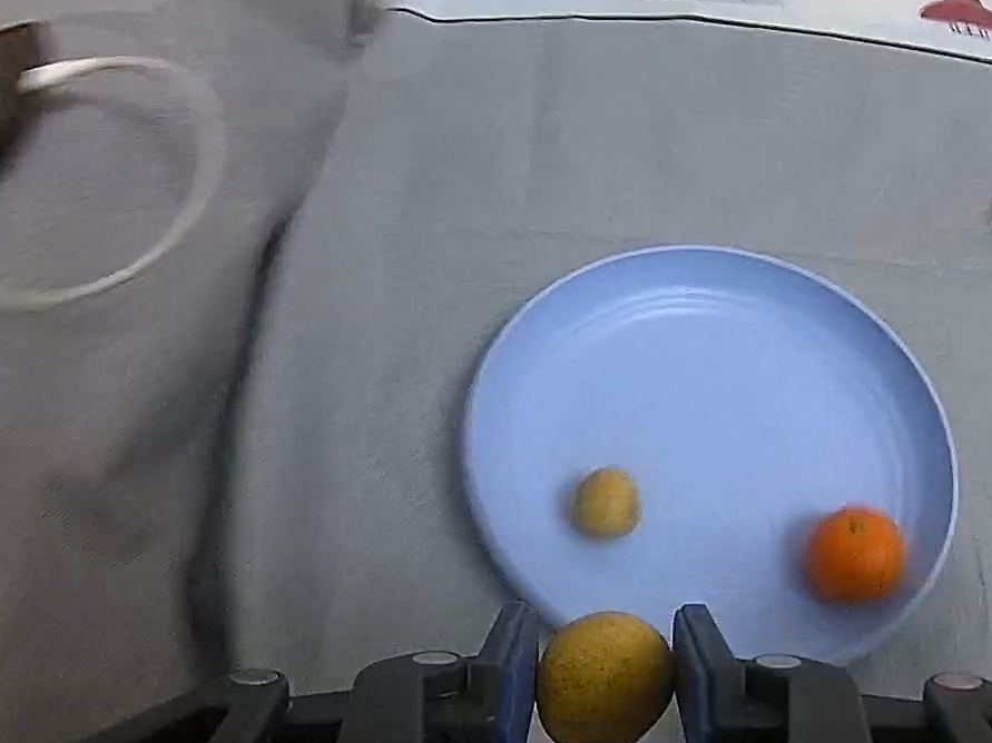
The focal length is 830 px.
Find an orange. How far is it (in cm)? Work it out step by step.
Position in the image: (856, 554)
Edge pixels: (848, 605), (859, 506)
Apparent size = √((859 − 848)² + (605 − 506)²) = 100 px
Actual size ≈ 3.8 cm
Distance = focal length × actual size / apparent size = 830 × 3.8 / 100 = 31.5 cm
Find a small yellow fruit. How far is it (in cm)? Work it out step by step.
Position in the image: (607, 503)
Edge pixels: (605, 467), (605, 542)
Apparent size = 542 − 467 = 75 px
Actual size ≈ 2.8 cm
Distance = focal length × actual size / apparent size = 830 × 2.8 / 75 = 31.0 cm
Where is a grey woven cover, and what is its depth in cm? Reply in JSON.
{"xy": [742, 127], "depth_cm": 46.0}
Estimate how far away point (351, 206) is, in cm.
38.8
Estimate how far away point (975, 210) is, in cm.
44.0
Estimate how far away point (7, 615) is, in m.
0.168
